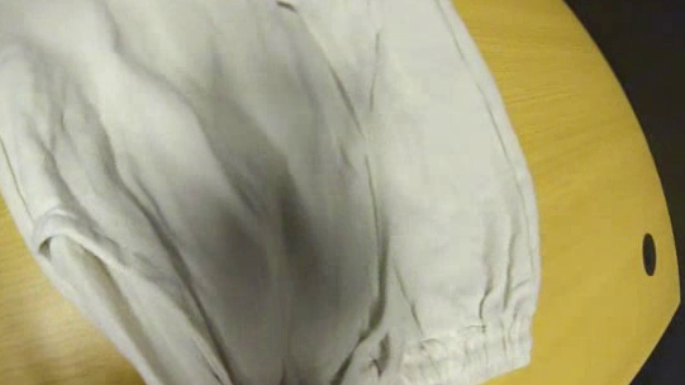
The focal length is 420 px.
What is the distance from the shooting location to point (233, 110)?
148 millimetres

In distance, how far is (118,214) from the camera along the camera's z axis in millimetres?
112

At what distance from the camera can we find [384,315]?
0.169 meters

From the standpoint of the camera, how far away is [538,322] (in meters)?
0.233

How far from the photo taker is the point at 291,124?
0.521 feet

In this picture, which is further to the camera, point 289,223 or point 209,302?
point 289,223

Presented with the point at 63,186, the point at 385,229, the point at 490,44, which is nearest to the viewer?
the point at 63,186

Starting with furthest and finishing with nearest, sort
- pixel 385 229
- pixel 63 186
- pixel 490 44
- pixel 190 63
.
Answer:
pixel 490 44 > pixel 385 229 > pixel 190 63 > pixel 63 186

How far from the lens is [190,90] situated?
0.457 ft

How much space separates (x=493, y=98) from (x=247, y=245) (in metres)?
0.184

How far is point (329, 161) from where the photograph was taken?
166mm

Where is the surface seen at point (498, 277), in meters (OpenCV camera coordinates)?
(0.087, 0.048, 0.206)

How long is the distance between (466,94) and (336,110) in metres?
0.093

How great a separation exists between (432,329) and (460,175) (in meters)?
0.088

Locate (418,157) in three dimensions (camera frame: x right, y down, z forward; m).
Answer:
(0.037, -0.019, 0.195)

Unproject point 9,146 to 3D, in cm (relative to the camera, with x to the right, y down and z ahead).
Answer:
(-10.6, -2.1, 9.9)

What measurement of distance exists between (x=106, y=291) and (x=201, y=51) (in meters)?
0.110

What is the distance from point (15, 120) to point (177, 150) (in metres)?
0.059

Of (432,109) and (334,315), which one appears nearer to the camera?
(334,315)

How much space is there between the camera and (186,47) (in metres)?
0.144

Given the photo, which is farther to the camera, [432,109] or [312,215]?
[432,109]

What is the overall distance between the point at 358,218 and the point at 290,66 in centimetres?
7.8

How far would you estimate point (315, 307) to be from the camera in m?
0.152
